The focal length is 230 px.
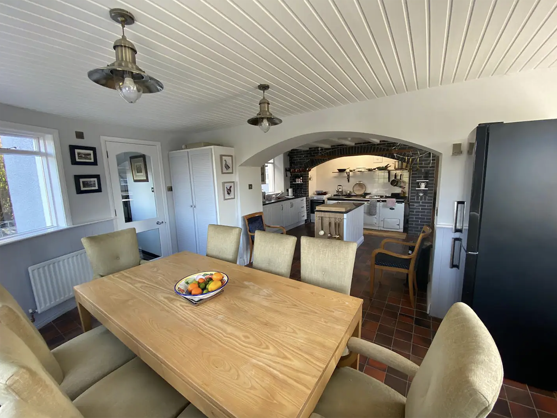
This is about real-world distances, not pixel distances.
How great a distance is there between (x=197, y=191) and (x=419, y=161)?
4.53m

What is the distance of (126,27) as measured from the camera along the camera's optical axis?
1191mm

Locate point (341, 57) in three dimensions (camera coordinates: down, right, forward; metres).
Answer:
(-1.02, 0.43, 1.57)

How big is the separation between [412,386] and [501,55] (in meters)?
2.12

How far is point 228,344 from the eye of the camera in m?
1.04

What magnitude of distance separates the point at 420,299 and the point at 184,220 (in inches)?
139

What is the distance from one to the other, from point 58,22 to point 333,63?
1542mm

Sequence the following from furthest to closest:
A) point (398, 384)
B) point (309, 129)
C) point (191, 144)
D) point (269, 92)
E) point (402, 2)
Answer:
point (191, 144) > point (309, 129) > point (269, 92) > point (398, 384) > point (402, 2)

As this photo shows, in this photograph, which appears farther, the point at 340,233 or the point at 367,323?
the point at 340,233

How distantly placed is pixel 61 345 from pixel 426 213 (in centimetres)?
581

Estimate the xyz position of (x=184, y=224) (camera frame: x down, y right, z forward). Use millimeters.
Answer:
(254, -1560, 3874)

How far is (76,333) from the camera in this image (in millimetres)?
2317

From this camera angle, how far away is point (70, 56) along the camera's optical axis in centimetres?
143

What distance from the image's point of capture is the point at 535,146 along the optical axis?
1398 millimetres

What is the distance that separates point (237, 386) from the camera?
84cm

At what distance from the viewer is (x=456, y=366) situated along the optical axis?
658 millimetres

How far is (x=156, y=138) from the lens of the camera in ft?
12.0

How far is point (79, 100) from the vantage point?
2196 millimetres

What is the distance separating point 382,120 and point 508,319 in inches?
77.0

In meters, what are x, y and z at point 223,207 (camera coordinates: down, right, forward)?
(-0.03, -0.82, 3.48)

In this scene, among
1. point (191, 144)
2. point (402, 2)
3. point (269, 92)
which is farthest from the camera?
point (191, 144)

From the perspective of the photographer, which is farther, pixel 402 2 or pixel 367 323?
pixel 367 323

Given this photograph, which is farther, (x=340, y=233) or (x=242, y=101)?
(x=340, y=233)
